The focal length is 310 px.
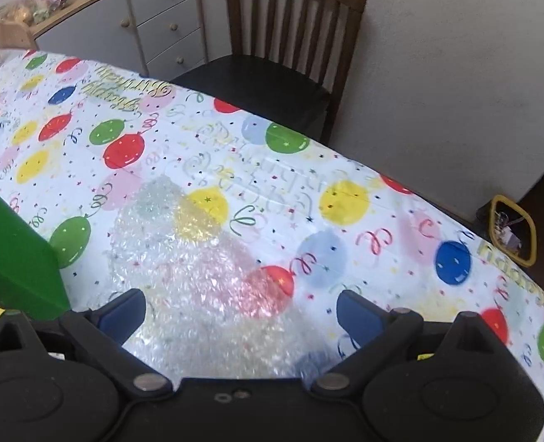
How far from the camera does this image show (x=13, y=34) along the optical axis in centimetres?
39.9

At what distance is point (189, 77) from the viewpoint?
2.765ft

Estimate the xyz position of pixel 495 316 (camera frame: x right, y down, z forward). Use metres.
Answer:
(0.188, 0.078, 0.201)

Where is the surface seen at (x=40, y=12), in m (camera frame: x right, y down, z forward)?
(-0.506, -0.476, 0.428)

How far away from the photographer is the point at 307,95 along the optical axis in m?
0.815

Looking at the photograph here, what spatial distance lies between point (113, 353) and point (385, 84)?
94.9cm

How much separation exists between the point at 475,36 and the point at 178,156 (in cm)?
78.6

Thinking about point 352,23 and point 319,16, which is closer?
point 352,23

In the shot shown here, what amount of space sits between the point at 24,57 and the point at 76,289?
54.6 cm

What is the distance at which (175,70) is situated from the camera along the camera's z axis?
0.915 m

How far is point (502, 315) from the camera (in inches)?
7.90

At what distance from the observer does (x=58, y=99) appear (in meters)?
0.317

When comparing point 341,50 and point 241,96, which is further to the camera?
point 241,96

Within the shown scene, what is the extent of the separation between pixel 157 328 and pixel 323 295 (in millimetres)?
116

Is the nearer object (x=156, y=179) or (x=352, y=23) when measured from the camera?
(x=156, y=179)

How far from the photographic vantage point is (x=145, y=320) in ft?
0.633

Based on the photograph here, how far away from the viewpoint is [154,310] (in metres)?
0.197

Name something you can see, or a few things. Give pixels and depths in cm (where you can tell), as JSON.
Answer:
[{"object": "yellow bin", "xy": [512, 228]}, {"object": "green sponge", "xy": [3, 261], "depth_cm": 12.4}]
